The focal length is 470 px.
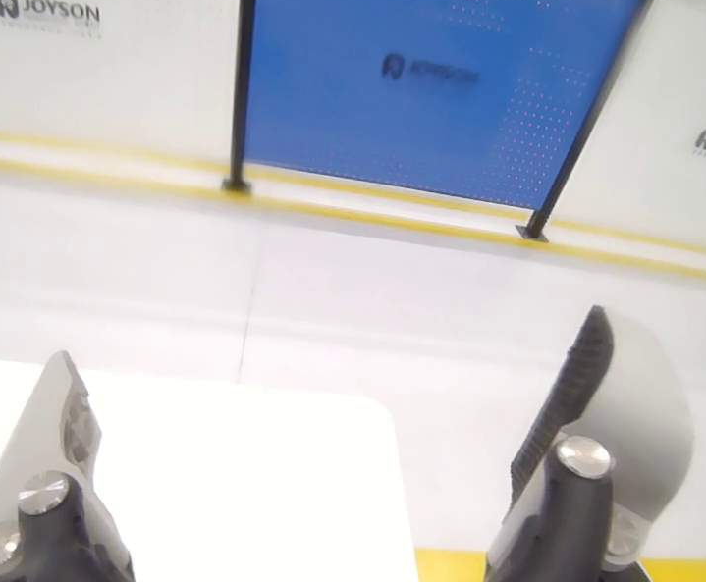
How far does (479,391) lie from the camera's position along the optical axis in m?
1.446

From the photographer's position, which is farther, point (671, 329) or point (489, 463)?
point (671, 329)

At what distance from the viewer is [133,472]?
37.8cm

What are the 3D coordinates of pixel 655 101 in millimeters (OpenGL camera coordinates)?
(1290, 813, -2088)

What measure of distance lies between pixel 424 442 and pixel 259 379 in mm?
484

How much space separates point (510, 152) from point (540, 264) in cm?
51.9

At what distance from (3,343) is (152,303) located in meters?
0.413

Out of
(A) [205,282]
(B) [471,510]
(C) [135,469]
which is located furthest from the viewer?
(A) [205,282]

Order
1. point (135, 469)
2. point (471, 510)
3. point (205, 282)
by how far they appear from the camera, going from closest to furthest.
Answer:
point (135, 469), point (471, 510), point (205, 282)

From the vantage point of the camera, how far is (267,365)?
1345 millimetres

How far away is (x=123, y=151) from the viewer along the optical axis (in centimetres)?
208.4

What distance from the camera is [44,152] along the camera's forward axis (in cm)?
200.9

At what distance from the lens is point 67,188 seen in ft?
6.029

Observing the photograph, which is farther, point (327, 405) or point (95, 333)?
point (95, 333)

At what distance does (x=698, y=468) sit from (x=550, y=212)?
1.307m

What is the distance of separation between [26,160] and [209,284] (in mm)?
1117

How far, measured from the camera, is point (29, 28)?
1778 millimetres

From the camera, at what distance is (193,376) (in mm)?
1258

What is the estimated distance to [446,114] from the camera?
2.060m

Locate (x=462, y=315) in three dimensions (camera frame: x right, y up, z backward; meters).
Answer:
(0.386, -0.089, -1.723)

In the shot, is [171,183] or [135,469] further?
[171,183]

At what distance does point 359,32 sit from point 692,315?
1828 millimetres

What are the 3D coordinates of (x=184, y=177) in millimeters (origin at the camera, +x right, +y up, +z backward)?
(-754, 502, -2067)
